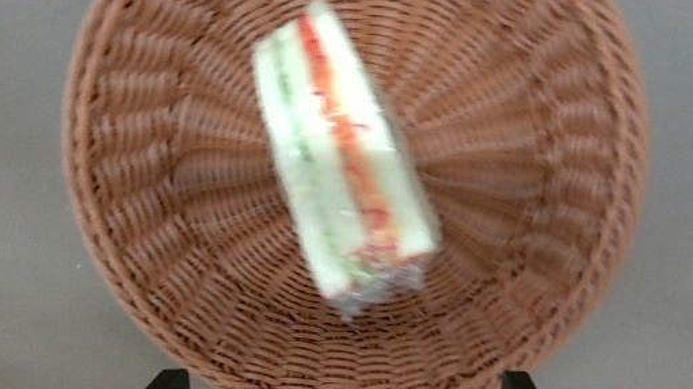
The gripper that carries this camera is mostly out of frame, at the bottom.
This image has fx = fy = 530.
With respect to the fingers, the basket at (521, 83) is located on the right.
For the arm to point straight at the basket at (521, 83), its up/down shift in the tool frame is 10.0 centimeters up.
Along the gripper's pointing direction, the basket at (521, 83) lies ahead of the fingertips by 14.7 centimeters.
